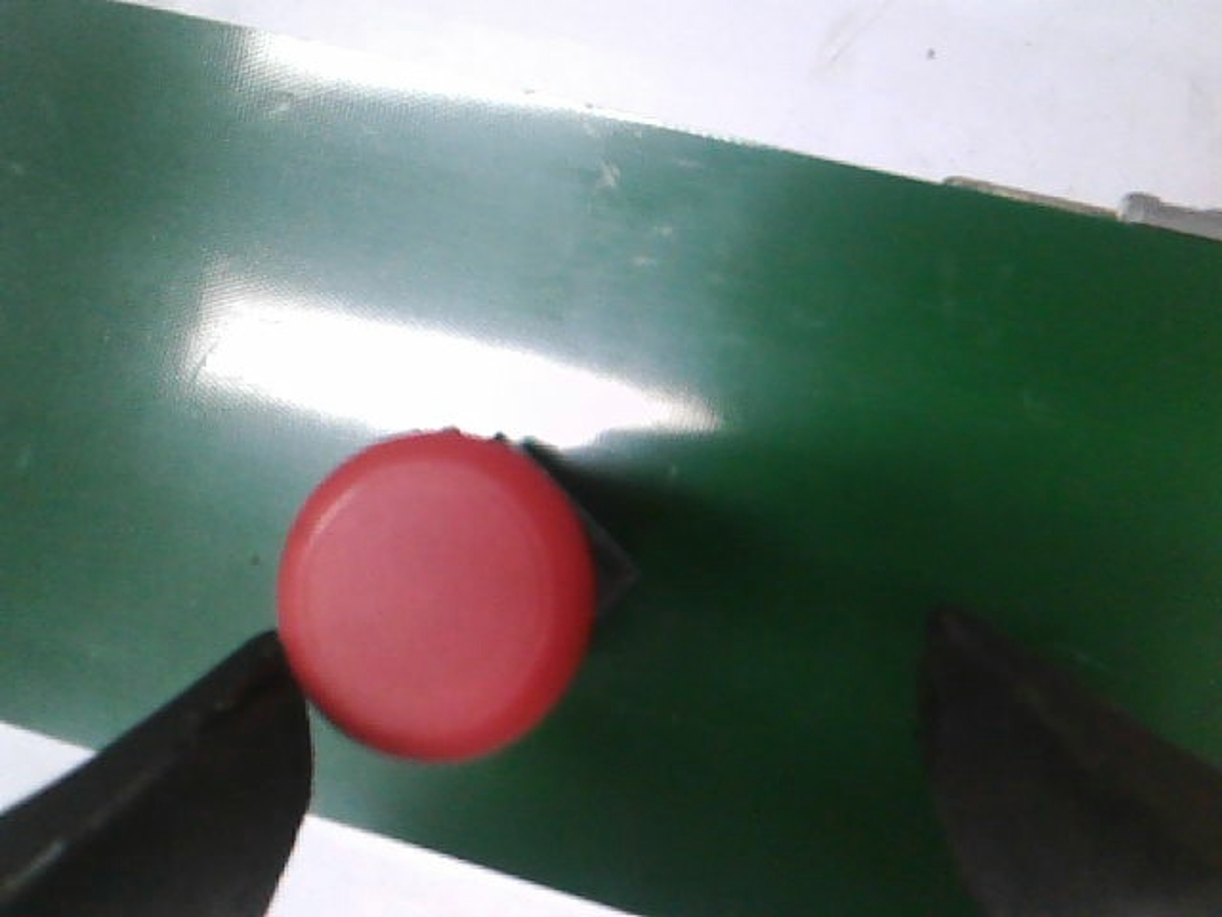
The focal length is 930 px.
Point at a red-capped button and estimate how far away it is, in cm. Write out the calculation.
Pixel: (440, 564)
Edge pixels: (437, 434), (437, 759)
Size in pixels = 759 − 434 = 325 px
True size ≈ 3.4 cm
Depth = focal length × true size / size in pixels = 930 × 3.4 / 325 = 9.7 cm
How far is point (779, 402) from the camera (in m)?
0.175
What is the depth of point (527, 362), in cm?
18.0
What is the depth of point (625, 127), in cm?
18.0
